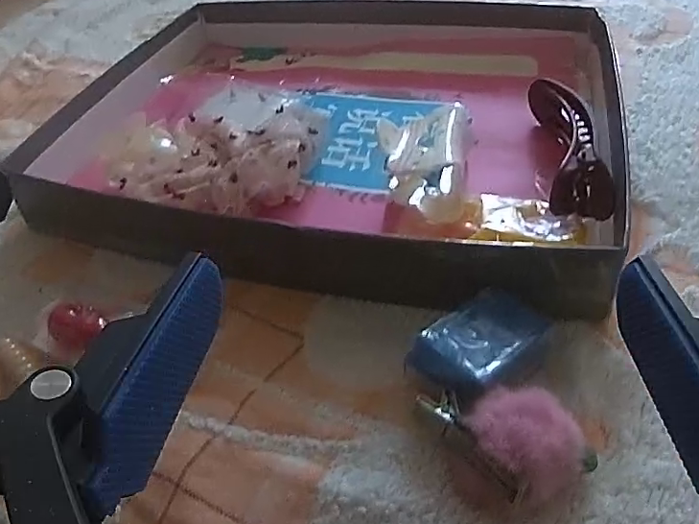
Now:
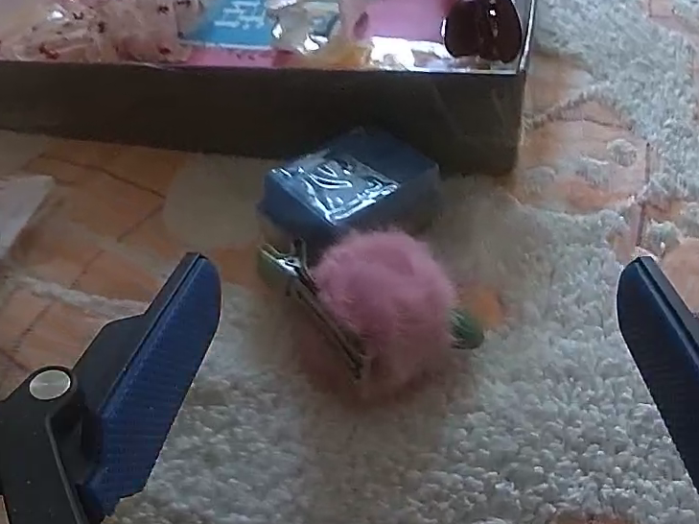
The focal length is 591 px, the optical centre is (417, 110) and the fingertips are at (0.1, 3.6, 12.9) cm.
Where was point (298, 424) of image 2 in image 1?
out of view
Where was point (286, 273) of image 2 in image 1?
[442, 419]
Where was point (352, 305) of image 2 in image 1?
[511, 451]
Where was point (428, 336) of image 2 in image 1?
[565, 469]
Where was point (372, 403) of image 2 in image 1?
[516, 518]
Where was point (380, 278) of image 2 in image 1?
[531, 430]
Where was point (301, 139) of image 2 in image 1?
[432, 295]
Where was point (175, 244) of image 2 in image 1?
[322, 383]
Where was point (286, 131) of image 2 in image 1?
[418, 287]
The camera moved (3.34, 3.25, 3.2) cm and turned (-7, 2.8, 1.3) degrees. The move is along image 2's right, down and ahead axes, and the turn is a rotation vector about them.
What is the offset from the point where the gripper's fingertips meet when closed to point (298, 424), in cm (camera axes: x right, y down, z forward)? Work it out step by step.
In image 1: out of view, so can't triangulate
Depth by eye ≈ 11.7 cm
Right of the camera ≈ -2.7 cm
Down from the camera ≈ 7.0 cm
Offset = (right, down, depth) − fingertips = (-2.7, 7.0, 11.7) − (0.1, 3.6, 12.9) = (-2.8, 3.4, -1.2) cm
Between the fingers? no
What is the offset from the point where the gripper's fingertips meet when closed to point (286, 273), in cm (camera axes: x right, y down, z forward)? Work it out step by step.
In image 1: (442, 419)
Lens distortion: too large to triangulate
Depth by eye ≈ 13.6 cm
Right of the camera ≈ -3.2 cm
Down from the camera ≈ 3.9 cm
Offset = (right, down, depth) − fingertips = (-3.2, 3.9, 13.6) − (0.1, 3.6, 12.9) = (-3.3, 0.3, 0.7) cm
Between the fingers? maybe
